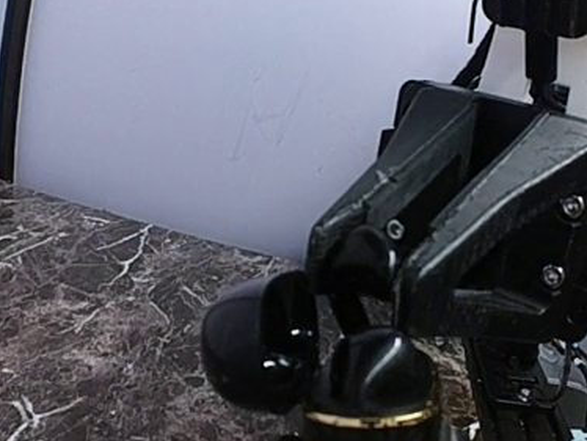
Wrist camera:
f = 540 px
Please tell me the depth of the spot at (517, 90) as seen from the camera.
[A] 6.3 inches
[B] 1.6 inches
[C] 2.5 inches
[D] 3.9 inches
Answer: A
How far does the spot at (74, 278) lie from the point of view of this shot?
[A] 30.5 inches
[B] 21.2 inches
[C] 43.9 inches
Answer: B
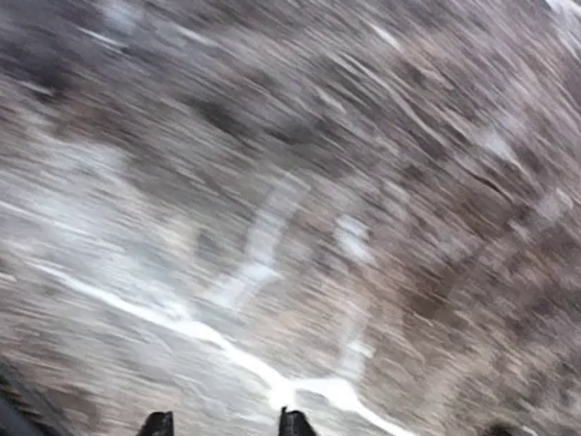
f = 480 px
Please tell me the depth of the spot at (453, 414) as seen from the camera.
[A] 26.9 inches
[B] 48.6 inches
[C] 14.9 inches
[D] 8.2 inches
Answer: D
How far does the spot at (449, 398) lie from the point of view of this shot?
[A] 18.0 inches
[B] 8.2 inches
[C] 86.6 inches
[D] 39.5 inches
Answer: B
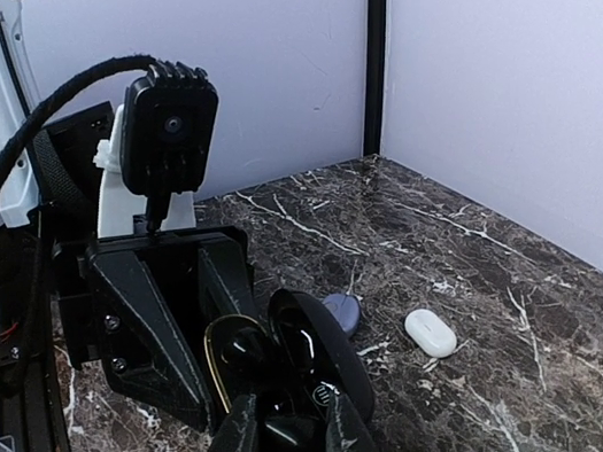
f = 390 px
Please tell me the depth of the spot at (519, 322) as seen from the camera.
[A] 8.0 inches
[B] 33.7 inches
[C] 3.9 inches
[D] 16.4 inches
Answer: D
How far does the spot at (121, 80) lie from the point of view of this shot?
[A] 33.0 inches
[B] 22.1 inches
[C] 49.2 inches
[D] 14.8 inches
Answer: B
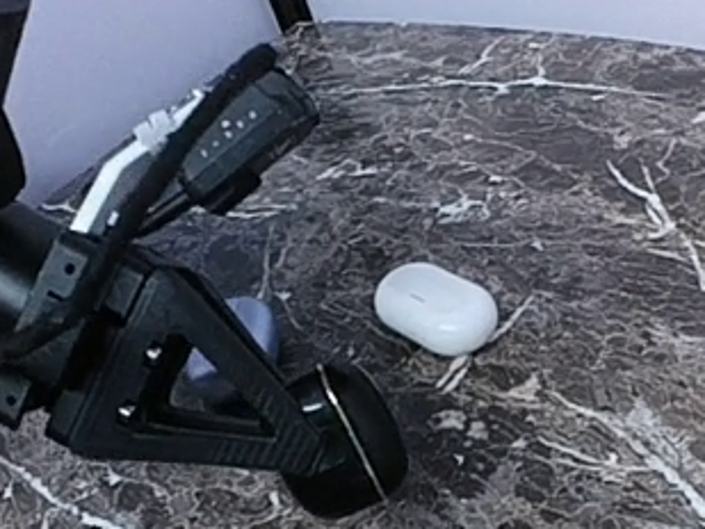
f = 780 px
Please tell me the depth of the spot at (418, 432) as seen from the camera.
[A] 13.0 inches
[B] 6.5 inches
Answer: A
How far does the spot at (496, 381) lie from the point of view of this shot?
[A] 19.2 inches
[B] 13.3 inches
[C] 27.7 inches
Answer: B
